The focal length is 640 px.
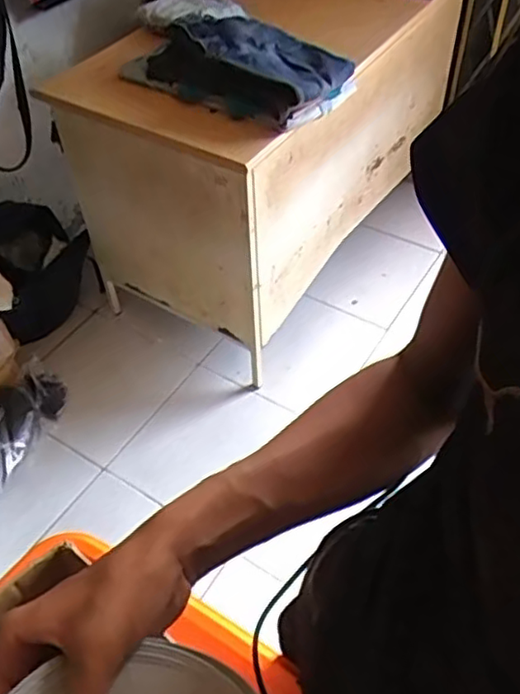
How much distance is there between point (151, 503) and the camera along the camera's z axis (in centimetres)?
156.2

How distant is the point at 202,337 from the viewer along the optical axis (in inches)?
73.89

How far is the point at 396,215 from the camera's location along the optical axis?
2120 mm

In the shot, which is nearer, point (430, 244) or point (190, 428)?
point (190, 428)

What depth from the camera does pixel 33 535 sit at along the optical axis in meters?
1.467

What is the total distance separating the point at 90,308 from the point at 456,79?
1.348m

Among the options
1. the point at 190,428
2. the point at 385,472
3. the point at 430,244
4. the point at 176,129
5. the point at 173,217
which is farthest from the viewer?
the point at 430,244

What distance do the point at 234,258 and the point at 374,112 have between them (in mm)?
569

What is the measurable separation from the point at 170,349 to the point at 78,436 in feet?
1.237

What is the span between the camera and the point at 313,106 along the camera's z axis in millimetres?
1231

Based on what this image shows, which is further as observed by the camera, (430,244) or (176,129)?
(430,244)

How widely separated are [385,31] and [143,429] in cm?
122.4

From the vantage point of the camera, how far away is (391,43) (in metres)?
1.551

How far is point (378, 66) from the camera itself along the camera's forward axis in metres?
1.562

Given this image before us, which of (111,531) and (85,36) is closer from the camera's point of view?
(111,531)

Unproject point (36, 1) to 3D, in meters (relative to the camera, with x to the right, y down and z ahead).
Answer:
(-0.541, -0.838, 1.528)

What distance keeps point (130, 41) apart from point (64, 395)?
90.5cm

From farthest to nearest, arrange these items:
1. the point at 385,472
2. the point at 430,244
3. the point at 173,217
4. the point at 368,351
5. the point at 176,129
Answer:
the point at 430,244 → the point at 368,351 → the point at 173,217 → the point at 176,129 → the point at 385,472

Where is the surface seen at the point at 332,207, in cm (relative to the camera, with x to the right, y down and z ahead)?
(19.7, -38.0, 173.7)

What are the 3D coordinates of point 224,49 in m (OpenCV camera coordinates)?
(-0.073, -0.605, 1.288)

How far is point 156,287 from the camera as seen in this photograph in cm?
174.0

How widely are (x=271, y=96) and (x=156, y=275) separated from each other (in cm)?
62.0

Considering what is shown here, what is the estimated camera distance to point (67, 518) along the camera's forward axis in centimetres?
151.4
